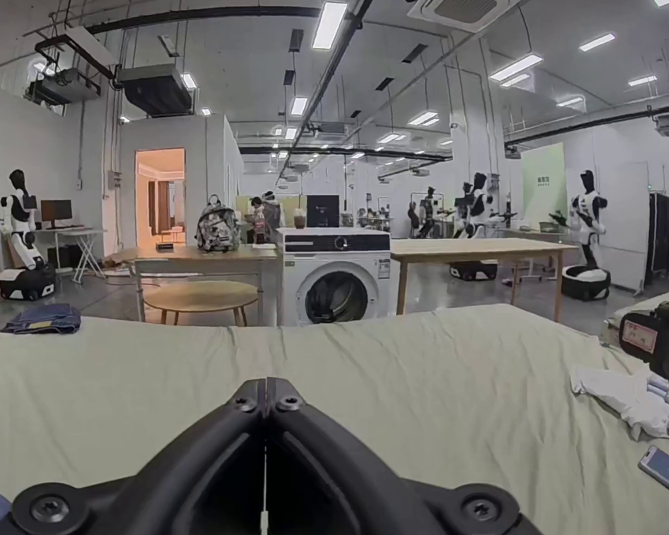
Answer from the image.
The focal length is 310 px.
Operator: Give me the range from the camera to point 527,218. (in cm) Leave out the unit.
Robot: 489.9
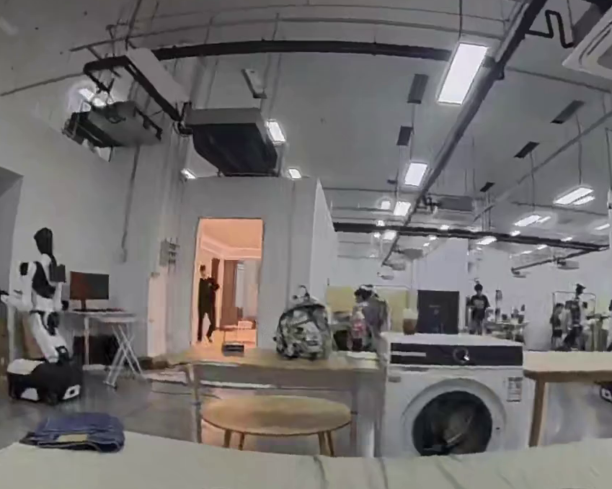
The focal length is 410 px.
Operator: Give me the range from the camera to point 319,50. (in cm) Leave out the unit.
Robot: 421.1
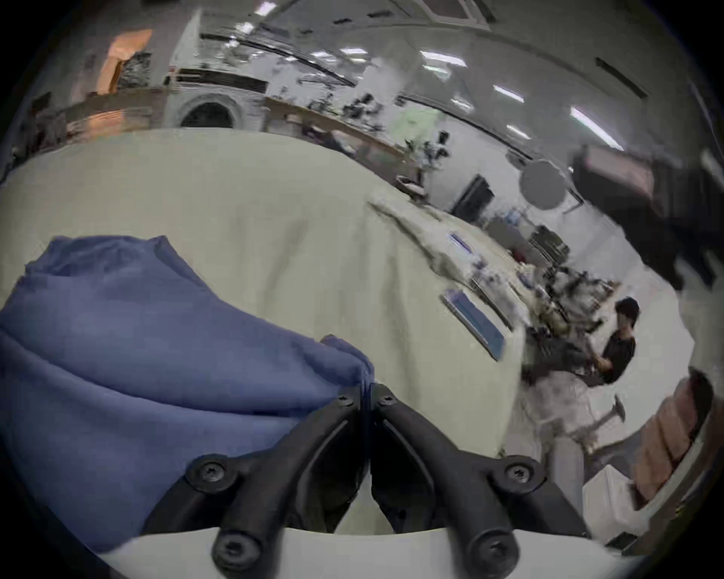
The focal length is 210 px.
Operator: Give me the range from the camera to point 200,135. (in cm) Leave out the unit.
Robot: 40.7
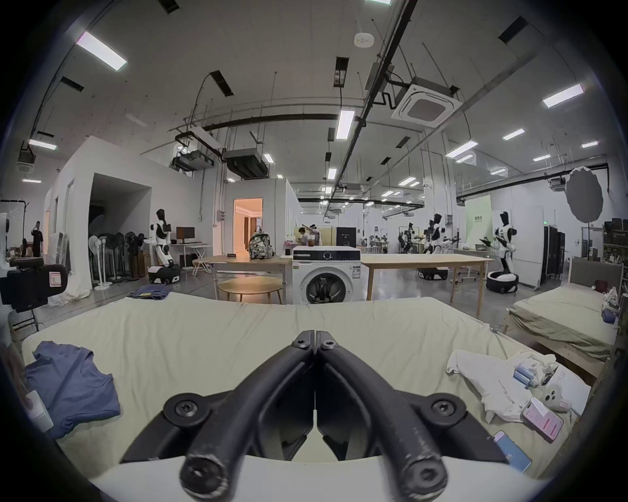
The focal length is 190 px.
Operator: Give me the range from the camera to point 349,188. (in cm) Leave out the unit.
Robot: 803.1
